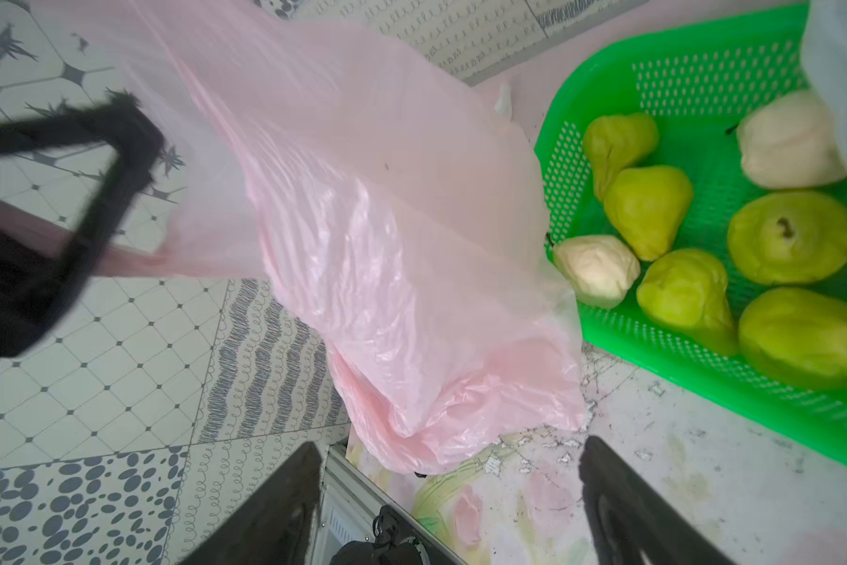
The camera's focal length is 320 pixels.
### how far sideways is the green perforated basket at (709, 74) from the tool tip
0.231 meters to the right

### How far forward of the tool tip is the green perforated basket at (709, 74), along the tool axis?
0.266 meters

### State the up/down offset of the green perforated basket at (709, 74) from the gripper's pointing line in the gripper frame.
0.112 meters up

